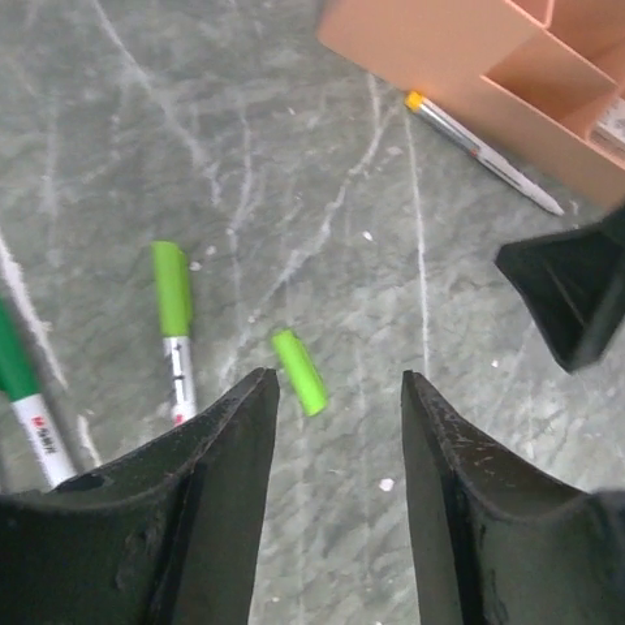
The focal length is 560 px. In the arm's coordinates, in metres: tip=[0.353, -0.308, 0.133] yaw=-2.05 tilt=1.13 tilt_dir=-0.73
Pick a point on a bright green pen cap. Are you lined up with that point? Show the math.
Bright green pen cap: pixel (305, 378)
Spot straight below the gripper: (223, 397)
Offset right in the picture ≈ 0.037 m
Offset up in the picture ≈ 0.010 m
Picture right, in the arm's axes = (cos(yaw), sin(yaw)) = (cos(-2.05), sin(-2.05)) = (-0.461, -0.887)
Picture up, in the arm's axes = (-sin(yaw), cos(yaw)) = (0.887, -0.461)
Move = offset right × picture right + offset up × picture up = 0.037 × (-0.461, -0.887) + 0.010 × (0.887, -0.461) = (-0.008, -0.037) m
Goal = tip + move = (0.353, -0.308) + (-0.008, -0.037) = (0.345, -0.345) m
Length of the move = √((-0.008)² + (-0.037)²) = 0.038 m
Lined up (within 0.02 m)? 0.038 ≥ 0.02, so no
